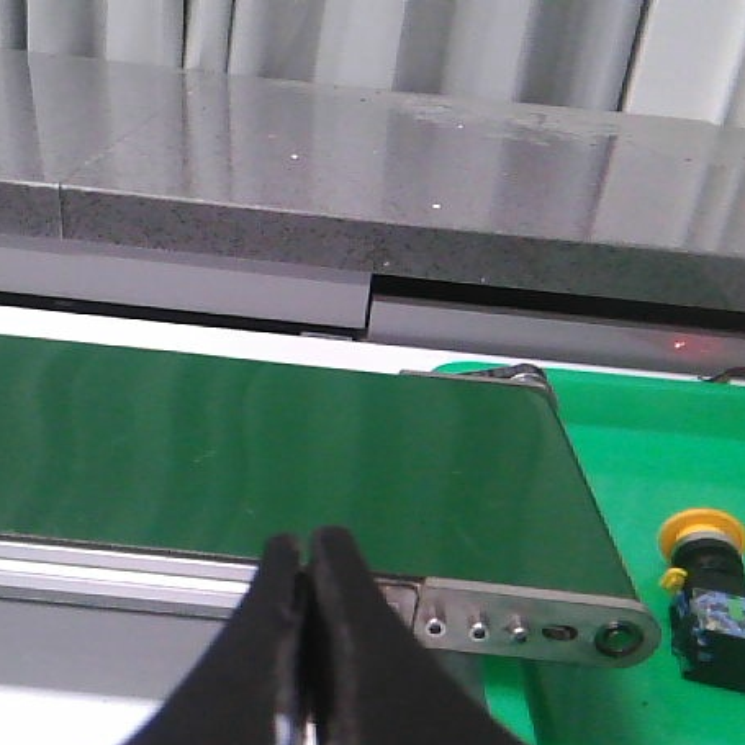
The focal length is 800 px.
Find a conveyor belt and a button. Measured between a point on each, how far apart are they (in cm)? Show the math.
Conveyor belt: at (195, 457), depth ≈ 32.4 cm
Button: at (713, 591), depth ≈ 33.5 cm
Difference in the image plane ≈ 21.9 cm
Depth difference = 33.5 - 32.4 = 1.1 cm
Total distance = sqrt(difference in the image plane^2 + depth difference^2) = sqrt(21.9^2 + 1.1^2) = 21.9 cm
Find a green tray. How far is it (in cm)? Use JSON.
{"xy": [703, 457], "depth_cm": 48.3}
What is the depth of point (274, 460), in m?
0.327
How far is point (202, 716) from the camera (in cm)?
7.1
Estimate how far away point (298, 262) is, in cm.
55.6
